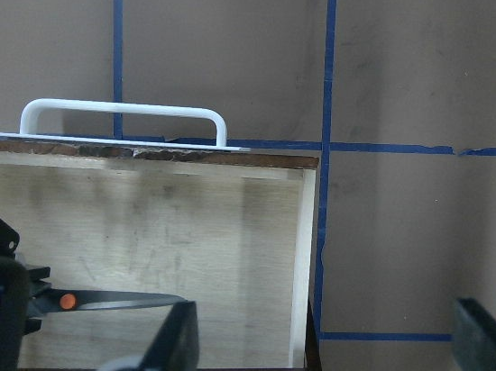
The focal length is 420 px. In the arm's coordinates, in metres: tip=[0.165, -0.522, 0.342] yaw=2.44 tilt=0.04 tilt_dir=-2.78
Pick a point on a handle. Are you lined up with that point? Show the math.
Handle: at (29, 121)
Where the gripper would land: (301, 214)
Offset right in the picture ≈ -0.222 m
Offset up in the picture ≈ 0.080 m
Picture right, in the arm's axes = (cos(yaw), sin(yaw)) = (cos(2.44), sin(2.44)) = (-0.764, 0.645)
Picture up, in the arm's axes = (-sin(yaw), cos(yaw)) = (-0.645, -0.764)
Move = offset right * picture right + offset up * picture up = -0.222 * (-0.764, 0.645) + 0.080 * (-0.645, -0.764) = (0.118, -0.204) m
Goal = tip + move = (0.165, -0.522) + (0.118, -0.204) = (0.283, -0.726) m
Distance to move = sqrt(0.118^2 + (-0.204)^2) = 0.236 m
Lined up (within 0.02 m)? 0.236 >= 0.02, so no
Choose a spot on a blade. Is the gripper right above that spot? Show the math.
Blade: at (52, 301)
Where the gripper would land: (301, 214)
Offset right in the picture ≈ -0.176 m
Offset up in the picture ≈ -0.047 m
Picture right, in the arm's axes = (cos(yaw), sin(yaw)) = (cos(2.44), sin(2.44)) = (-0.764, 0.645)
Picture up, in the arm's axes = (-sin(yaw), cos(yaw)) = (-0.645, -0.764)
Move = offset right * picture right + offset up * picture up = -0.176 * (-0.764, 0.645) + (-0.047) * (-0.645, -0.764) = (0.165, -0.078) m
Goal = tip + move = (0.165, -0.522) + (0.165, -0.078) = (0.330, -0.600) m
Distance to move = sqrt(0.165^2 + (-0.078)^2) = 0.183 m
Lined up (within 0.02 m)? 0.183 >= 0.02, so no
